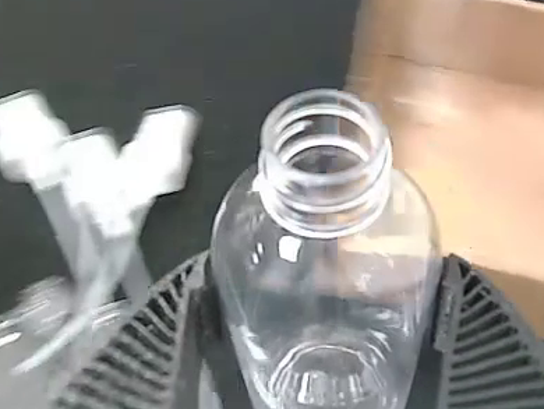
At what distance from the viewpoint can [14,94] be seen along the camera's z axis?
1.055ft

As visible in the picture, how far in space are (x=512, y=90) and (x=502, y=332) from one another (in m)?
0.249

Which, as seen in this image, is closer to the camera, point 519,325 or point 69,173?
point 519,325

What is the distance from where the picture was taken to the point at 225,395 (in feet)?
0.825

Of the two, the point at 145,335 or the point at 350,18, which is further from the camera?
the point at 350,18

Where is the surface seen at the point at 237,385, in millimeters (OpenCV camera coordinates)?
(-13, 70, 253)

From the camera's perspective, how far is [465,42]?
313 mm

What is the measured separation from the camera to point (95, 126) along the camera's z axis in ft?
1.022

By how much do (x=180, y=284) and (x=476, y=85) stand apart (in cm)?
25.1

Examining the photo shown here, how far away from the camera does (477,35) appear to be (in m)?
0.309

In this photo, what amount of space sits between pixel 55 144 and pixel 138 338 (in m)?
0.219

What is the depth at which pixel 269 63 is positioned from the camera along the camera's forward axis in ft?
1.074

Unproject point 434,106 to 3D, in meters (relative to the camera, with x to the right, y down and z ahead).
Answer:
(0.083, -0.050, 0.318)

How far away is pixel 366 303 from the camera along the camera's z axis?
0.368 feet

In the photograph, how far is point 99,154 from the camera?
0.976 feet

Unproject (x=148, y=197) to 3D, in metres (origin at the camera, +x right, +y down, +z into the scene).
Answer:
(-0.056, -0.003, 0.292)

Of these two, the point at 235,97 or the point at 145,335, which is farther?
the point at 235,97

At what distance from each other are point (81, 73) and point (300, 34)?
0.379ft

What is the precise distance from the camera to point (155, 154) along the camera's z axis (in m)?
0.299

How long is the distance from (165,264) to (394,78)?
15.1 cm

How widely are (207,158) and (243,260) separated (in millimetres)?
192
